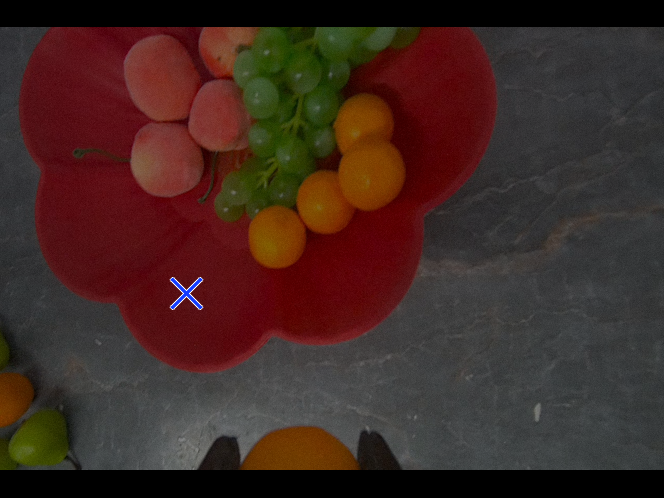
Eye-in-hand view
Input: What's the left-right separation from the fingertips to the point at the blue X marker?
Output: left 66mm
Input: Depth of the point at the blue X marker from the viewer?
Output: about 202mm
